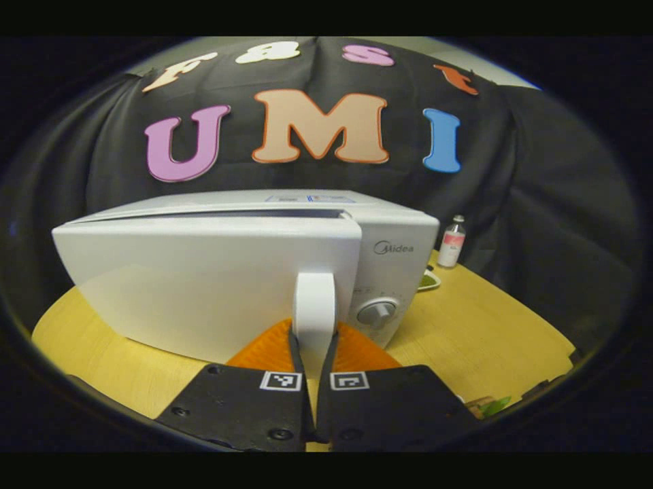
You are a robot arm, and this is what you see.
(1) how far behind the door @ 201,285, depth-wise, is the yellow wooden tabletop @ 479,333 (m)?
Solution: 0.153 m
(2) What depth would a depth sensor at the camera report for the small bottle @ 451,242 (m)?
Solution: 0.509 m
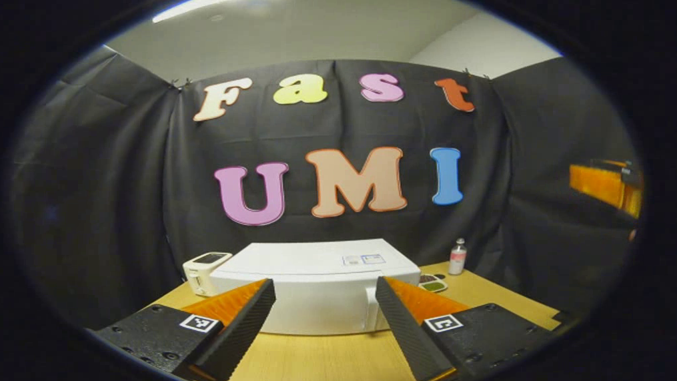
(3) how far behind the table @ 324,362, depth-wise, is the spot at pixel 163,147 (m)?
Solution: 0.432 m
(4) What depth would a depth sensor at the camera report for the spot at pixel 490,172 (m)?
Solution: 0.679 m
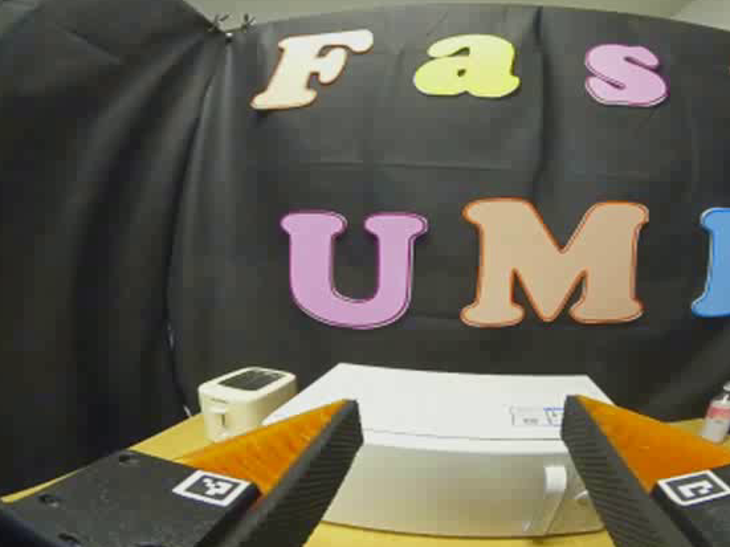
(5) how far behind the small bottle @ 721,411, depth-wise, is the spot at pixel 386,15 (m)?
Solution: 0.234 m
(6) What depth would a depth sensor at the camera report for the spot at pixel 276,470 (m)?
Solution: 0.090 m
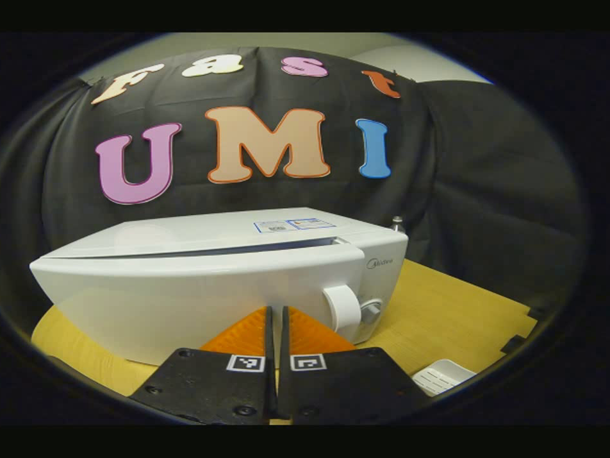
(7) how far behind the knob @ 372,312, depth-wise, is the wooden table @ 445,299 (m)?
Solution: 0.207 m
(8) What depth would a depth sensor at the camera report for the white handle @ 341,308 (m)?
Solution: 0.142 m
